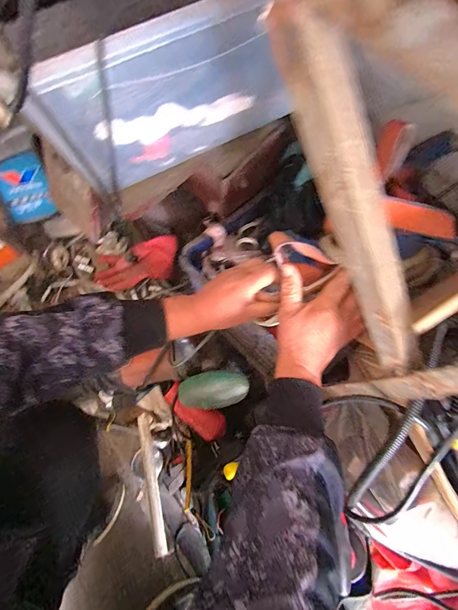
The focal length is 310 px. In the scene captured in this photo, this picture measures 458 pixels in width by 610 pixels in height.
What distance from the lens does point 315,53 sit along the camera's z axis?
17.0 centimetres

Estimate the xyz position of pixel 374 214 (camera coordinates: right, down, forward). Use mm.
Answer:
(104, -65, 222)

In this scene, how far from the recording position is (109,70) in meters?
0.29

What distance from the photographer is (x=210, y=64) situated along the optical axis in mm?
338

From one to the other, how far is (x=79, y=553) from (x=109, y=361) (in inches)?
18.08

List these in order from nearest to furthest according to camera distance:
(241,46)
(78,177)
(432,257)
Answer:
(241,46), (432,257), (78,177)

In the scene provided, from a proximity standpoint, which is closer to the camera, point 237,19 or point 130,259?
point 237,19

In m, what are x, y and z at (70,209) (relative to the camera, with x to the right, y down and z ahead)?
(-0.377, -0.227, 0.740)

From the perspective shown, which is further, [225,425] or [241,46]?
[225,425]

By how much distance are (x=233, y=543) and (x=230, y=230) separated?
54.6 cm

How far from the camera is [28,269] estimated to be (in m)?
0.89

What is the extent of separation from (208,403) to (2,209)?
720 millimetres

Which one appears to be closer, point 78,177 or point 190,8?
point 190,8

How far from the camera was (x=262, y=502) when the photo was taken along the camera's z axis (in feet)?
0.99

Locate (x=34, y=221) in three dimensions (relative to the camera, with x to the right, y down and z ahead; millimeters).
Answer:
(-538, -233, 864)

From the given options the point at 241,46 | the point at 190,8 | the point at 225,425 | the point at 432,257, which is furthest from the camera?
the point at 225,425

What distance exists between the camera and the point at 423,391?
291 millimetres

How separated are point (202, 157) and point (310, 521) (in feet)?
1.63

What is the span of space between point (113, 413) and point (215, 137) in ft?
2.17

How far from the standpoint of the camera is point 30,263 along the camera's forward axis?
88.6 centimetres

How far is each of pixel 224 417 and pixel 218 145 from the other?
0.57 m

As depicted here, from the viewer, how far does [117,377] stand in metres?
0.68

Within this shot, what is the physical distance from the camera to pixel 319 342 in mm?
398
